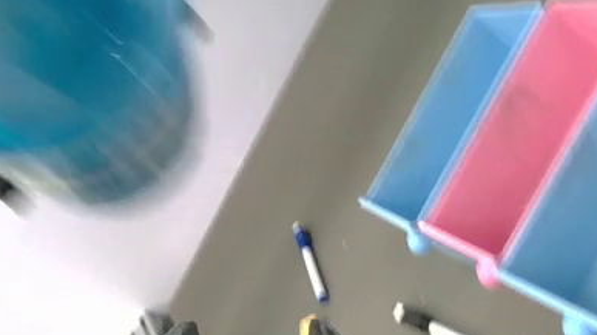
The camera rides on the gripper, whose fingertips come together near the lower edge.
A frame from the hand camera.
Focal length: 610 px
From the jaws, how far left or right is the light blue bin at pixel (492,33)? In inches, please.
right: 7 in
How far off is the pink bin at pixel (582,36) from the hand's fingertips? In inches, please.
~14 in
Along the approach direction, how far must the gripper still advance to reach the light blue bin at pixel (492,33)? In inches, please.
~13 in
